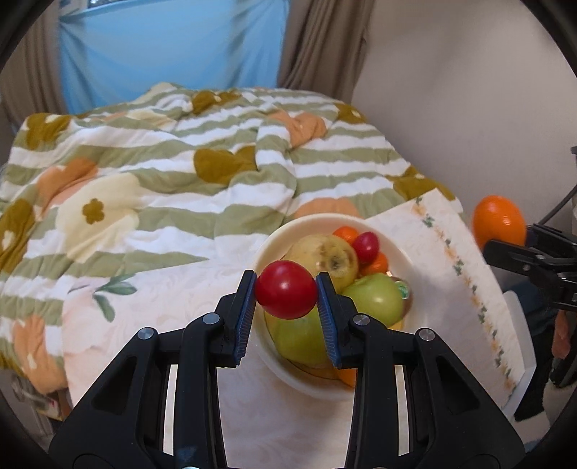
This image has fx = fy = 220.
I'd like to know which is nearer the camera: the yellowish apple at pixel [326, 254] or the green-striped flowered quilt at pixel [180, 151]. It's the yellowish apple.
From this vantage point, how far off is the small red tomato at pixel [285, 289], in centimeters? It's about 10.4 centimeters away.
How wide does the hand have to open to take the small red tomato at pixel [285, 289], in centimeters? About 3.2 centimeters across.
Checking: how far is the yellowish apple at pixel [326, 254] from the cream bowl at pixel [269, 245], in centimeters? Close to 6.1 centimeters.
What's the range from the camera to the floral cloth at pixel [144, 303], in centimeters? Its depth is about 18.6 centimeters.
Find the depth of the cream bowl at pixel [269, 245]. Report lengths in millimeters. The cream bowl at pixel [269, 245] sits about 219 millimeters away.
